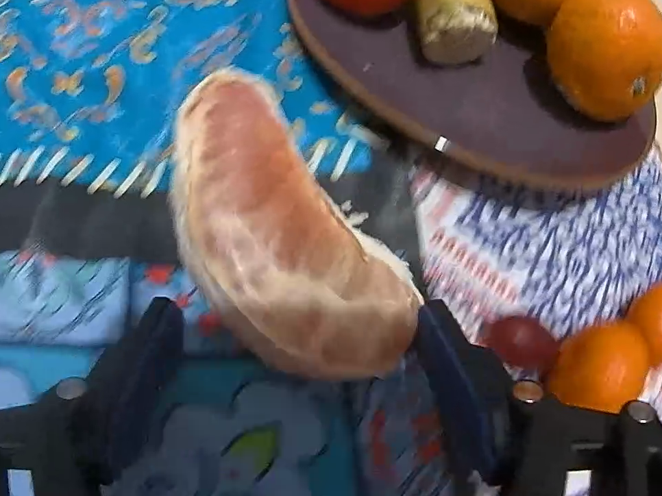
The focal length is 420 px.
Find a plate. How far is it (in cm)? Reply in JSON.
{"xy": [476, 113], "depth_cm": 15.7}
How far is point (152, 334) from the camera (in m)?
0.092
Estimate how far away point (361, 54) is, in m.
0.161
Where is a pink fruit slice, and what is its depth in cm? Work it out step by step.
Location: (277, 229)
Opposite edges: (204, 295), (331, 200)
Size in the image = sqrt((331 - 204)^2 + (295 - 200)^2) = 159 px
Actual size: about 4.1 cm
Depth = focal length * actual size / size in the image = 420 * 4.1 / 159 = 10.8 cm
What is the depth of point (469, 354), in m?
0.086
